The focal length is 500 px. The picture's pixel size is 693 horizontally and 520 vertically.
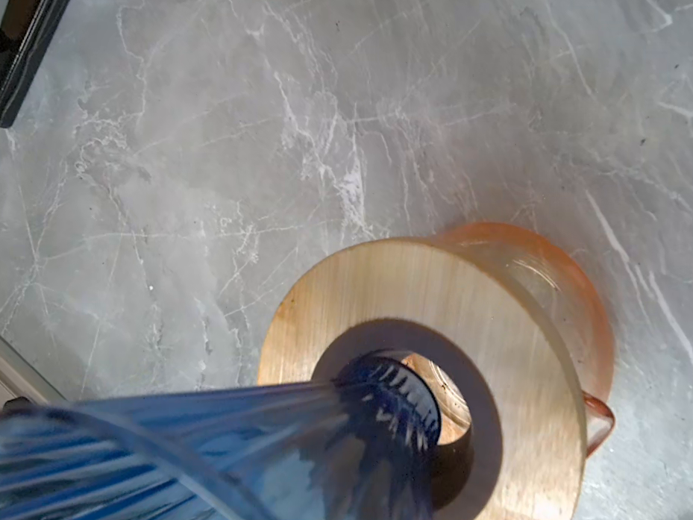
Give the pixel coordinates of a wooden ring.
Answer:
(375, 289)

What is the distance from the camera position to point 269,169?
28.0 centimetres

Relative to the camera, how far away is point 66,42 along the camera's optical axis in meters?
0.353

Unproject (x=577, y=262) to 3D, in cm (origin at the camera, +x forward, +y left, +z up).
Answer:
(20.0, -9.9, -0.1)

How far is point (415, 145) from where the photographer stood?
0.770 feet

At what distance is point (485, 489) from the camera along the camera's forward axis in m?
0.127

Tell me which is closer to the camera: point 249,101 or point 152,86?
point 249,101

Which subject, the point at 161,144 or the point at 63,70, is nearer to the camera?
the point at 161,144

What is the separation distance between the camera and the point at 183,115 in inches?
12.11

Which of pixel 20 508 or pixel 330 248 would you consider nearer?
pixel 20 508

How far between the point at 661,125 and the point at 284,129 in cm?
18.0

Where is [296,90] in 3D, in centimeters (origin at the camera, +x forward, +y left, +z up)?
(26.7, 2.3, 8.0)

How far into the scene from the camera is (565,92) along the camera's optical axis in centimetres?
19.7

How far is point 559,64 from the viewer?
0.197 m

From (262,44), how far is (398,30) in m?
0.078

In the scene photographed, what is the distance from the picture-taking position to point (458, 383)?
128 mm

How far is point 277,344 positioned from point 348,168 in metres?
0.119

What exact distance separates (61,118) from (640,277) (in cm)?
35.6
